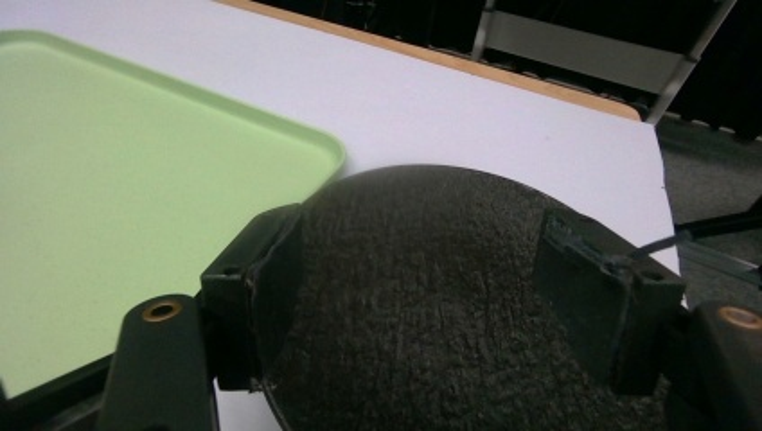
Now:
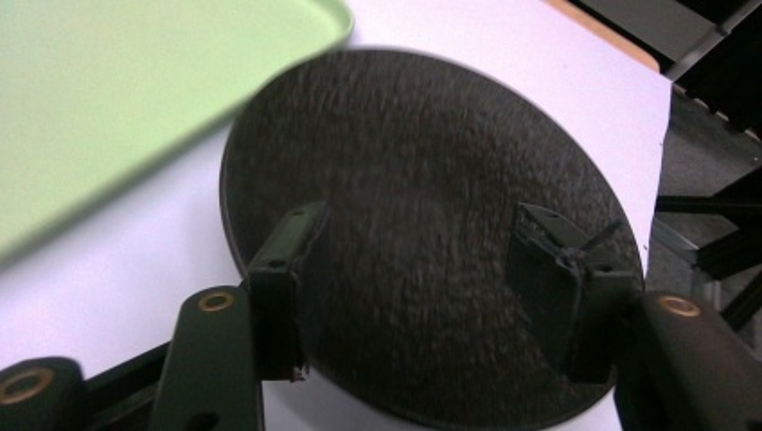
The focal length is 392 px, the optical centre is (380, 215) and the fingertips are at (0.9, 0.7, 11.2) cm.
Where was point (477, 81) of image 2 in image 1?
[467, 177]
